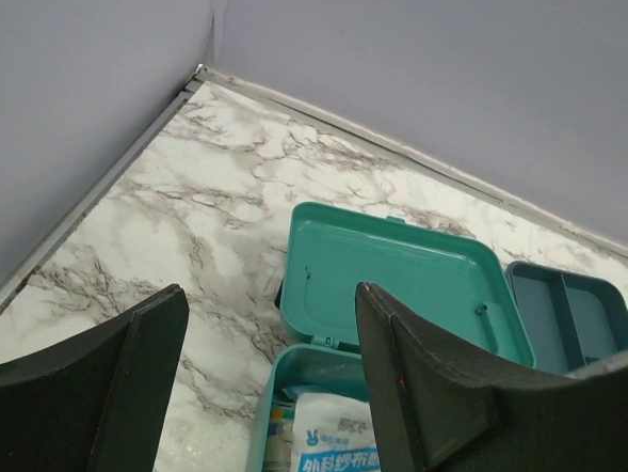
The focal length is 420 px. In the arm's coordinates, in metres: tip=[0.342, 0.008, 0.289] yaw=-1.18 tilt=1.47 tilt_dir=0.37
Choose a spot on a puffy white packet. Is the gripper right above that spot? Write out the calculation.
Puffy white packet: pixel (335, 456)
Spot straight below the gripper: (220, 429)
Gap right in the picture ≈ 0.061 m
Gap up in the picture ≈ -0.037 m
Picture right, in the arm's axes = (cos(yaw), sin(yaw)) = (cos(-1.18), sin(-1.18)) = (0.381, -0.925)
Picture up, in the arm's axes = (-sin(yaw), cos(yaw)) = (0.925, 0.381)
Move = gap right × picture right + gap up × picture up = 0.061 × (0.381, -0.925) + (-0.037) × (0.925, 0.381) = (-0.011, -0.071) m
Goal = tip + move = (0.342, 0.008) + (-0.011, -0.071) = (0.331, -0.063) m
Distance to move = √((-0.011)² + (-0.071)²) = 0.072 m
Lined up (within 0.02 m)? 0.072 ≥ 0.02, so no
